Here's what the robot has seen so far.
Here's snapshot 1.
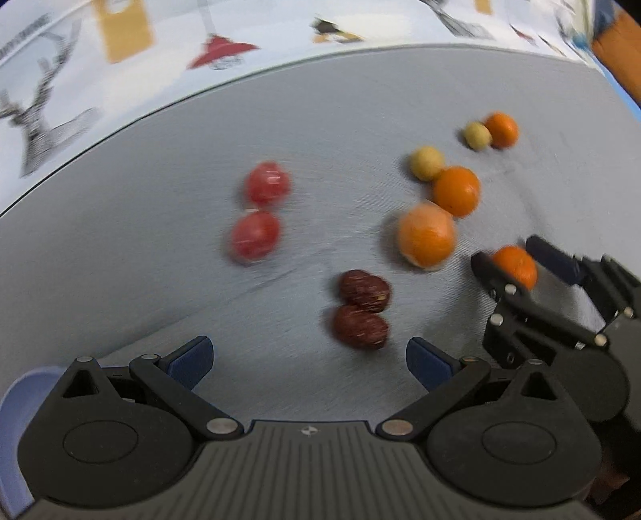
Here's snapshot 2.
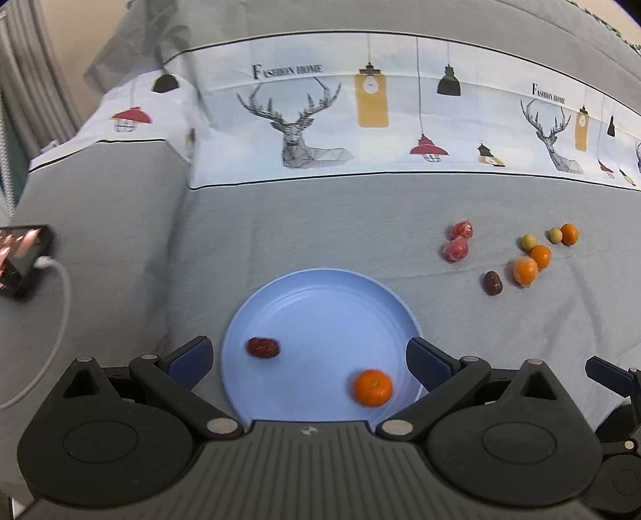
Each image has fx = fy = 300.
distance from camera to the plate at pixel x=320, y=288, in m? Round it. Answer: around 0.33 m
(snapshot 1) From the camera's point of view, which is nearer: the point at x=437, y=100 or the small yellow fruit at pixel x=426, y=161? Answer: the small yellow fruit at pixel x=426, y=161
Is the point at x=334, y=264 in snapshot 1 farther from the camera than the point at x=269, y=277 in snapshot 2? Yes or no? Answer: no
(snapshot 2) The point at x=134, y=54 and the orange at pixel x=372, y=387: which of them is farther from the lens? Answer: the point at x=134, y=54
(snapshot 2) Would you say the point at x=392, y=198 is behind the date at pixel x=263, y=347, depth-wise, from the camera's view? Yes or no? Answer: yes
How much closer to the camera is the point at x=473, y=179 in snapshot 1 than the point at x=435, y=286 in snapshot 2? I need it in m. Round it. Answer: 0.16 m
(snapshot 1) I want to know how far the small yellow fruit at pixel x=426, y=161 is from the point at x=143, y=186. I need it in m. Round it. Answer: around 0.21 m
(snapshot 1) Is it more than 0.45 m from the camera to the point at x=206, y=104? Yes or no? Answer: no
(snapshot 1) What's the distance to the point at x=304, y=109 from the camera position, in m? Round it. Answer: around 0.23 m
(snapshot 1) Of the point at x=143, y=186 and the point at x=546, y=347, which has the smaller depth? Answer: the point at x=546, y=347
